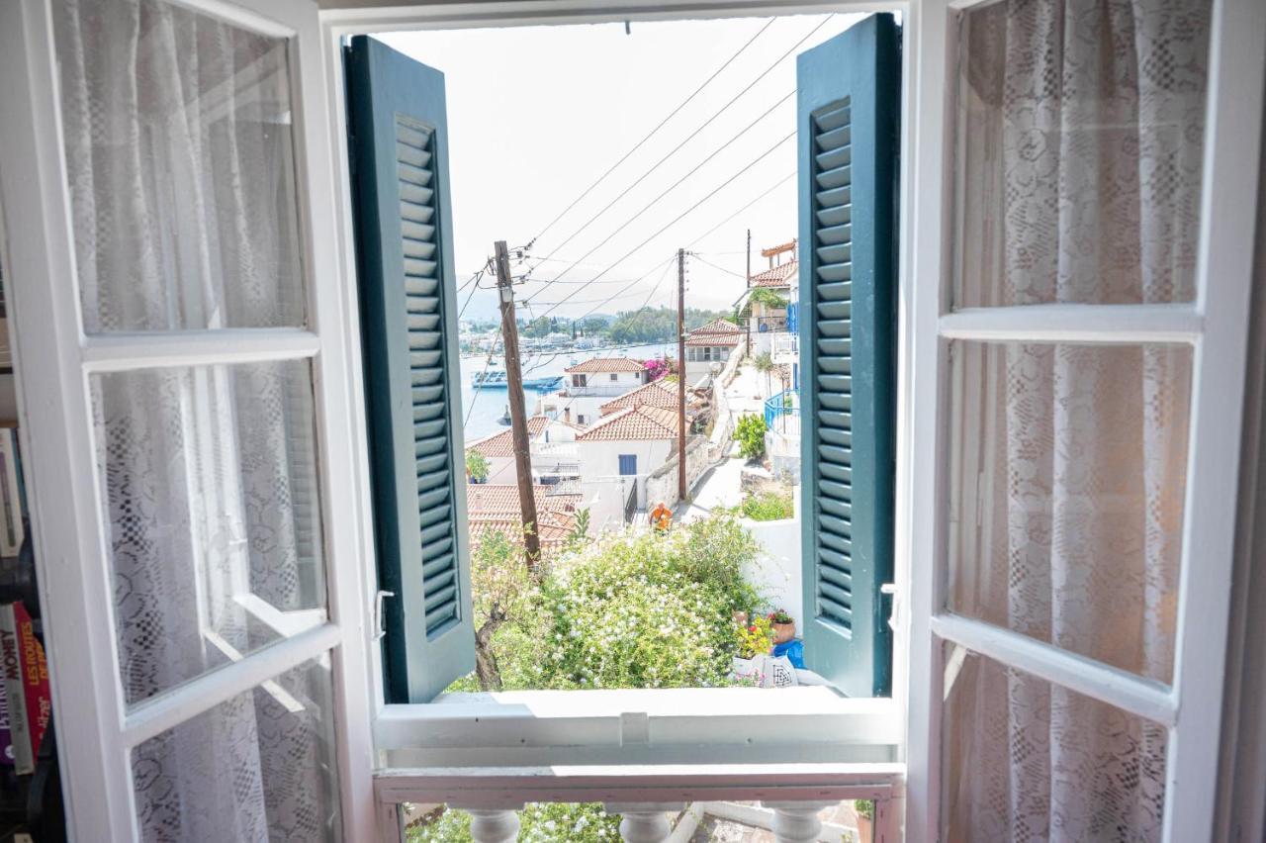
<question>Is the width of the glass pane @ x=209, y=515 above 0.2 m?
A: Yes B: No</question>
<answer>A: Yes</answer>
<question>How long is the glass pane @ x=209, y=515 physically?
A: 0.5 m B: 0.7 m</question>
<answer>A: 0.5 m</answer>
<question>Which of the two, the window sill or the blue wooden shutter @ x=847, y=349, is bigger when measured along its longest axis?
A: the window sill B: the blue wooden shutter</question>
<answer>B: the blue wooden shutter</answer>
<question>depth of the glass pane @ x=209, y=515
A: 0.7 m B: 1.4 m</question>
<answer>B: 1.4 m</answer>
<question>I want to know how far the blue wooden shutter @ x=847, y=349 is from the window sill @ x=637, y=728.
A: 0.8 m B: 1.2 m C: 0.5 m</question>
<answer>A: 0.8 m</answer>
